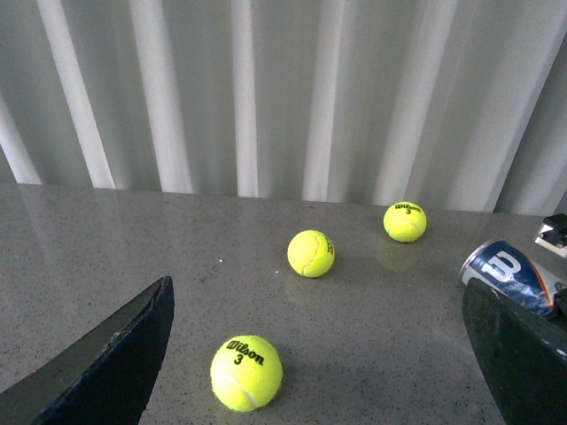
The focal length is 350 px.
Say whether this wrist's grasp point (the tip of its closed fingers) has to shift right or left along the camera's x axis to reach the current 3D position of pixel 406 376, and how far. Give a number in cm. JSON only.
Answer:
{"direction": "right", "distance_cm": 12.3}

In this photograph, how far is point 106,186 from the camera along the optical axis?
2.338 feet

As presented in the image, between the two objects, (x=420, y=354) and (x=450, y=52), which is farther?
(x=450, y=52)

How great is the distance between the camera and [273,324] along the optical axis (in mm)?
429

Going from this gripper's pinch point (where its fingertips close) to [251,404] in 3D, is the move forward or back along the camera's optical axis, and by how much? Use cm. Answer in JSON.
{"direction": "forward", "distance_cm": 21.0}

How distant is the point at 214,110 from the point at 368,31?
0.287 metres

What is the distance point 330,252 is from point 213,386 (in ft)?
0.779

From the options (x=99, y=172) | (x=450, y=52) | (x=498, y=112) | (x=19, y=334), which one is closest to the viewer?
(x=19, y=334)

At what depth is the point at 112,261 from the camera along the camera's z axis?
515mm

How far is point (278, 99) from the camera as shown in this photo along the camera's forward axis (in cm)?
61.2

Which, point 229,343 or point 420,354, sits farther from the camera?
point 420,354

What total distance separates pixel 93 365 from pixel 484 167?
0.732m

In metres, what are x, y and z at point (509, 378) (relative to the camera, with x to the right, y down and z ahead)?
(0.053, 0.038, 0.082)

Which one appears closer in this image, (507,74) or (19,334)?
(19,334)

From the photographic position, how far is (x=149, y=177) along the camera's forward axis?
28.74 inches

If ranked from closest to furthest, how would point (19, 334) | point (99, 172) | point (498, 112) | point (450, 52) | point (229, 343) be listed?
point (229, 343) → point (19, 334) → point (450, 52) → point (498, 112) → point (99, 172)

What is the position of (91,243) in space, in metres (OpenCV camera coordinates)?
(-0.299, 0.041, 0.550)

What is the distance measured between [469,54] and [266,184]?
41.0 centimetres

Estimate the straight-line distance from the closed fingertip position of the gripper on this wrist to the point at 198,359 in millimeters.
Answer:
325

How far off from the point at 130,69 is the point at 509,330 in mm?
671

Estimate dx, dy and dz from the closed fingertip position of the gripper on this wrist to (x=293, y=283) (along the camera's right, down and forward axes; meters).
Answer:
(0.006, 0.071, 0.393)

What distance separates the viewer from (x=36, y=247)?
53.5 cm

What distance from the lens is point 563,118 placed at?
60.8 cm

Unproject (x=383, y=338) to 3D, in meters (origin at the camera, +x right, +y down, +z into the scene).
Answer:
(0.119, 0.144, 0.419)

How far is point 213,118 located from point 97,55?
211 mm

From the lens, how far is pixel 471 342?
0.315 feet

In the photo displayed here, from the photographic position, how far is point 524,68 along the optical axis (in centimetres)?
56.1
